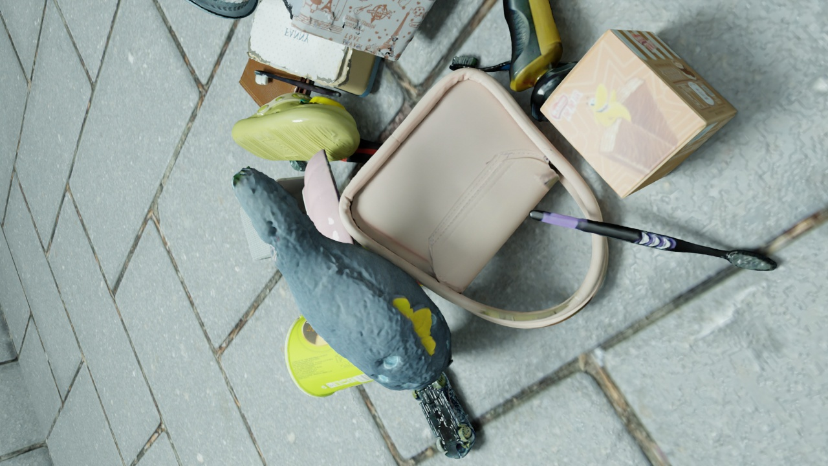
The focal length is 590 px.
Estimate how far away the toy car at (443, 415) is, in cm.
68.1
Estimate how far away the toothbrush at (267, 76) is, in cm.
74.6
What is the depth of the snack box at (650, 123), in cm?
44.8
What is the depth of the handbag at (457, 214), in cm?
54.7
